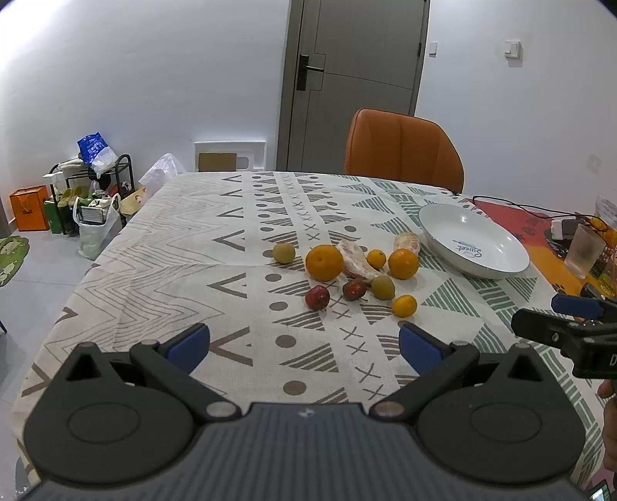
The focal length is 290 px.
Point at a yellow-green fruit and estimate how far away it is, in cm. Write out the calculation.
Pixel: (382, 286)
Endpoints: (383, 275), (383, 300)
Span in pixels = 300 - 275 = 25 px
True span ≈ 2.7 cm
Distance from the camera = focal length × true span / span in pixels = 290 × 2.7 / 25 = 31.3 cm
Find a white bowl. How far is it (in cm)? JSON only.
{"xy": [472, 242], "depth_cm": 44.3}
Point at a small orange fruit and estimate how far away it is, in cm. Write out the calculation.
Pixel: (324, 261)
Endpoints: (305, 263), (343, 263)
Span in pixels = 343 - 305 = 38 px
True span ≈ 4.3 cm
Distance from the camera = focal length × true span / span in pixels = 290 × 4.3 / 38 = 32.8 cm
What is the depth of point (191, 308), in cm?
26.6
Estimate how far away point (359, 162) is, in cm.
81.1
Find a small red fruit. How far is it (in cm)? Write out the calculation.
Pixel: (318, 298)
Endpoints: (307, 305), (328, 291)
Span in pixels = √((328 - 307)² + (305 - 291)²) = 25 px
True span ≈ 2.5 cm
Distance from the camera = focal length × true span / span in pixels = 290 × 2.5 / 25 = 29.0 cm
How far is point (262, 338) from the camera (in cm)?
25.1
